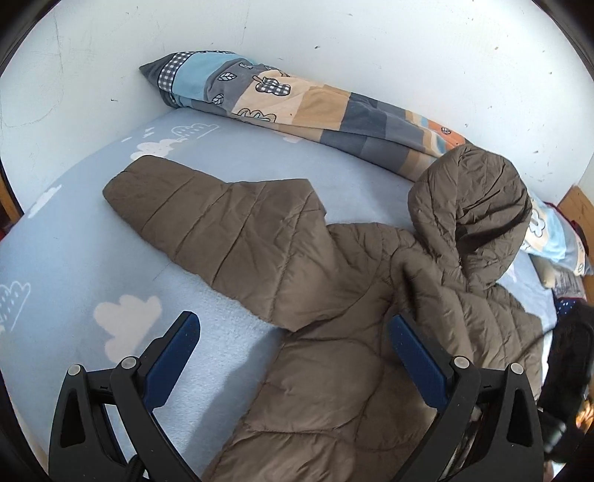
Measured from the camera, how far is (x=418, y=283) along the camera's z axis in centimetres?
24.0

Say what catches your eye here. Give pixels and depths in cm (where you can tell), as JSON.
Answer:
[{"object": "brown quilted hooded jacket", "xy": [316, 371], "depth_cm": 19.5}, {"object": "rolled patchwork quilt", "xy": [297, 100], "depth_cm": 50.9}, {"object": "pillow", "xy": [557, 237]}]

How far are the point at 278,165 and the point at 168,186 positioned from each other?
23.7cm

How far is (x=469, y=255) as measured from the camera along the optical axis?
0.35 metres

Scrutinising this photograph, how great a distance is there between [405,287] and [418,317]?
49 mm

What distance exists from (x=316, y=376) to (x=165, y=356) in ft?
0.52

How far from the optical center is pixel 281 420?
0.16m

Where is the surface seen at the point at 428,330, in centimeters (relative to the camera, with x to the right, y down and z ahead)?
(14.3, 8.8, 20.5)

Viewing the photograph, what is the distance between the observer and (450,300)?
0.720ft

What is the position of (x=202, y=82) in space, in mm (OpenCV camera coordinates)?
(-257, -455, 466)

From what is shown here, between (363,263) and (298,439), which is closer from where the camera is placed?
(298,439)

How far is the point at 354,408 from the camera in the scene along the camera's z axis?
0.18 meters

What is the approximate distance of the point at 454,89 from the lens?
612mm

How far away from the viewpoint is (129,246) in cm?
27.4

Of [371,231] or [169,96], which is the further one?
[169,96]

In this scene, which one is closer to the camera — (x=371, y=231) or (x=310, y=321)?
(x=310, y=321)

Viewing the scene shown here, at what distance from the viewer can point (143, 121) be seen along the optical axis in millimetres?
535

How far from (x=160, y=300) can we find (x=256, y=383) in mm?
151
